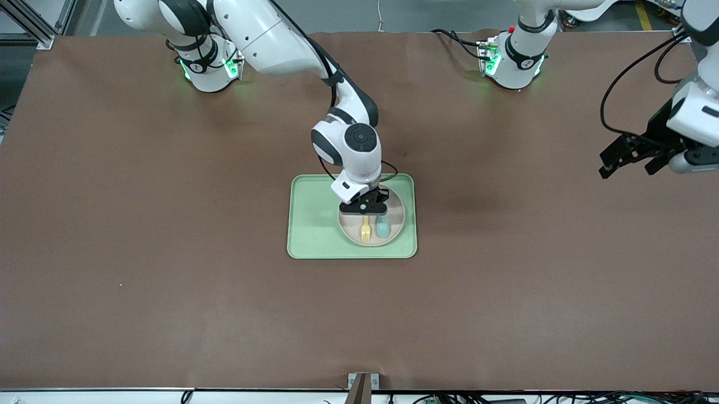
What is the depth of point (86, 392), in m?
0.97
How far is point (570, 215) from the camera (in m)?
1.12
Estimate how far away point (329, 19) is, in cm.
252.8
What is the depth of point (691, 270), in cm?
104.8
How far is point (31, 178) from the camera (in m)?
1.20
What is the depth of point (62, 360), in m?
0.99
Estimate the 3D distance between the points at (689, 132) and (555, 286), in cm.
65.1
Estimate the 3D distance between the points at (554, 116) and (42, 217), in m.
1.67
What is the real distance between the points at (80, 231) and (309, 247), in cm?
70.5
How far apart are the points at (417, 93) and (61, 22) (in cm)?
254.1
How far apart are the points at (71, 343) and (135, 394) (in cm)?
23.3
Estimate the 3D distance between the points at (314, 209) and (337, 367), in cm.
45.6
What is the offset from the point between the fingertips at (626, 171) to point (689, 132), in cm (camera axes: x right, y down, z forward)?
-5.6, -3.7, -19.6
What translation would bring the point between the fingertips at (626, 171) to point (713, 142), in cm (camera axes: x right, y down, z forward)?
-3.1, -2.2, -20.4
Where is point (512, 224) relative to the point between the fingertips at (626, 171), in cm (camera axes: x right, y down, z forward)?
-3.9, 12.5, 42.3
